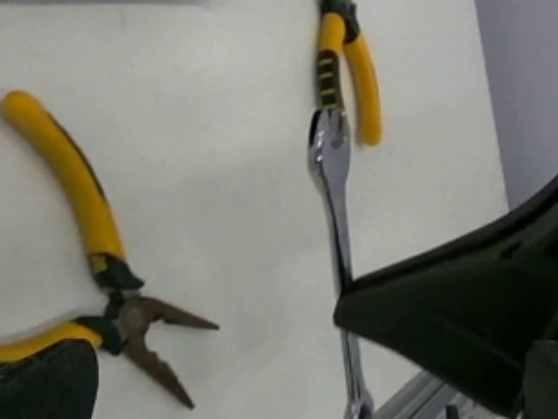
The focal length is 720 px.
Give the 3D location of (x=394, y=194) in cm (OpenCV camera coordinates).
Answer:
(8.8, -1.0, 53.9)

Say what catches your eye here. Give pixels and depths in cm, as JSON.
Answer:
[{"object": "spanner", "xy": [335, 240], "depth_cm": 28.0}, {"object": "pliers", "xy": [127, 319], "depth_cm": 31.4}]

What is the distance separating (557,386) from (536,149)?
655 mm

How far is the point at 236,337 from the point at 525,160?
1.553 feet

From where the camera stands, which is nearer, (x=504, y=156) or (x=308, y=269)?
(x=308, y=269)

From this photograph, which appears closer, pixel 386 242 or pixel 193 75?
pixel 193 75

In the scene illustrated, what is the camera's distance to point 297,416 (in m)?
0.415

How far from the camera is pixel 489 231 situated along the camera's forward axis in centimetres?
26.1

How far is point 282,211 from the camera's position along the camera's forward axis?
429 mm

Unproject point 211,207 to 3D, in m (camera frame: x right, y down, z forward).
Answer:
(-0.035, 0.000, 0.380)

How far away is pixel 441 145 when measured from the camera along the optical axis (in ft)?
2.017

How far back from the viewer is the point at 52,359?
13.1cm

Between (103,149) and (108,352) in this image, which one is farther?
(103,149)

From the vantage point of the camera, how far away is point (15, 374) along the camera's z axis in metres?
0.120

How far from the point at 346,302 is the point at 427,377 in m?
0.292

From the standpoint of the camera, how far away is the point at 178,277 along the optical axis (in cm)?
35.6

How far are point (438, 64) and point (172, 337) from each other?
1.263 feet

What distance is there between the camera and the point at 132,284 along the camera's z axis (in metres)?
0.316
